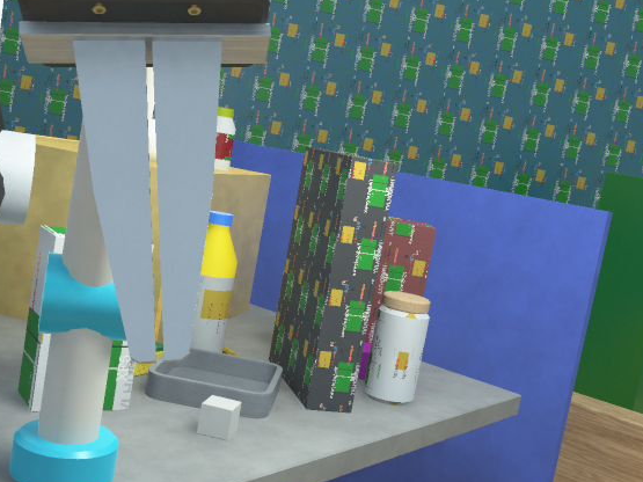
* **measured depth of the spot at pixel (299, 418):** 91.7 cm
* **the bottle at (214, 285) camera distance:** 104.1 cm
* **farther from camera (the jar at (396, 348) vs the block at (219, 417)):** the jar
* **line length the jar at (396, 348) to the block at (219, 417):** 27.8 cm
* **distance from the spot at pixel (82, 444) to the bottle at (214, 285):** 40.5 cm
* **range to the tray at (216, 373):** 101.8 cm
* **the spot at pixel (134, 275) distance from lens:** 30.0 cm
